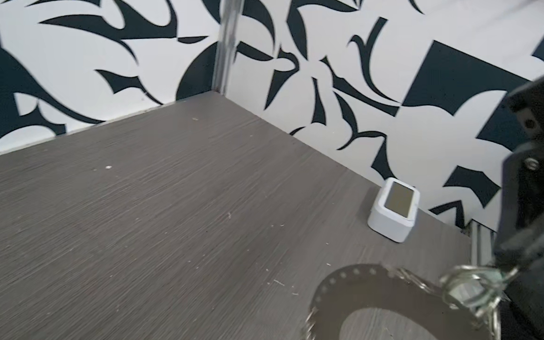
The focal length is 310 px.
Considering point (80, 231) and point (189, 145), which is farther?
point (189, 145)

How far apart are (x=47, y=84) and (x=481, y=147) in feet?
2.684

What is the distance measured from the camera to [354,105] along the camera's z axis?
750 mm

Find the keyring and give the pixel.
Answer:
(363,291)

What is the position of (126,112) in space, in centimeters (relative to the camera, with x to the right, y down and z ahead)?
(-31.0, -11.4, 69.9)

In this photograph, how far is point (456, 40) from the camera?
0.602 meters

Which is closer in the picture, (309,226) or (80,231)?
(80,231)

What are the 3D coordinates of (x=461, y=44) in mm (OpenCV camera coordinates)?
(367, -226, 600)

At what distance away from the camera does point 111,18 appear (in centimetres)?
59.1

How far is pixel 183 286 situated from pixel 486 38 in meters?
0.654

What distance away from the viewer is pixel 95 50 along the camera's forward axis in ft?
1.938

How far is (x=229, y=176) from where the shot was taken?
1.945 feet

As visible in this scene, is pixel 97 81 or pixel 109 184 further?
pixel 97 81

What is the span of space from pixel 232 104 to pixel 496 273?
29.52 inches

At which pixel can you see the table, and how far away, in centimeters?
(120, 236), 42.9 centimeters

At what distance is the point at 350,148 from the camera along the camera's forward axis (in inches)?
31.24

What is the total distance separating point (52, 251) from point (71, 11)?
0.360m

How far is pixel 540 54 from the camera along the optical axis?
54.2cm

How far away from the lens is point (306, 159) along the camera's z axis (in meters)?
0.714
